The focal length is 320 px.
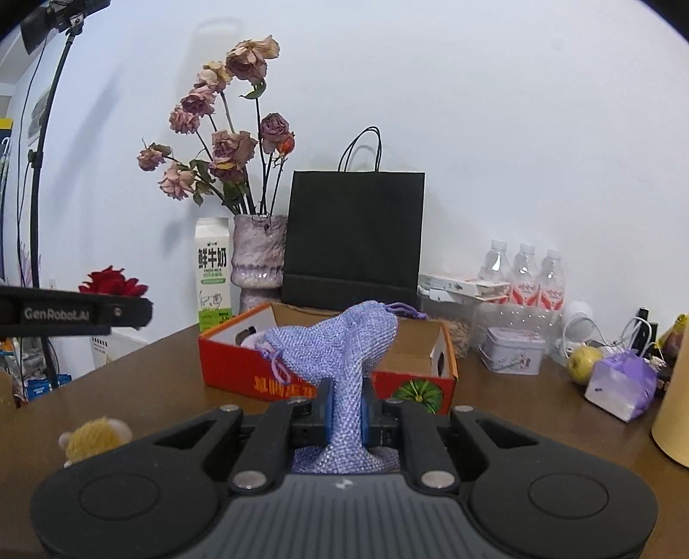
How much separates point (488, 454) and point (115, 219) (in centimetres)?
118.5

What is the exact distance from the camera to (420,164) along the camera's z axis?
603mm

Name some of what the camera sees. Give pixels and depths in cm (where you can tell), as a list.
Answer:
- purple drawstring pouch [340, 349]: 16.0 cm
- plush toy [93, 437]: 16.5 cm
- apple [584, 363]: 42.9 cm
- rose [113, 281]: 16.6 cm
- tin [510, 354]: 50.0 cm
- purple bag [622, 387]

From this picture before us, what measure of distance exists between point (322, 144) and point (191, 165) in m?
0.289

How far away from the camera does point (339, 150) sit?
637 millimetres

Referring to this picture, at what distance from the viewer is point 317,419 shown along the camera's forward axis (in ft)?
0.296

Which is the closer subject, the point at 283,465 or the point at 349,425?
the point at 283,465

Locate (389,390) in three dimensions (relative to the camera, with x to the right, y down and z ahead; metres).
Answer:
(0.048, 0.090, 0.347)

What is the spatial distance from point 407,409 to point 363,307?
0.102 meters

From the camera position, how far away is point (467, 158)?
57.4 centimetres

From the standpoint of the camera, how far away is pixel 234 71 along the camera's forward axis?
366 millimetres

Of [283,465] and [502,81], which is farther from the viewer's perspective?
[502,81]

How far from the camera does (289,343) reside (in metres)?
0.174

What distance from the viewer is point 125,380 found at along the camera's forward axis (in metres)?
0.393

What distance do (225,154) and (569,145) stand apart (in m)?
0.700

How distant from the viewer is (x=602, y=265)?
0.537 metres

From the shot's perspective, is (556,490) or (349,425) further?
(349,425)

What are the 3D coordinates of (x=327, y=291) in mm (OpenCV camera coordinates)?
(-34, -34, 591)
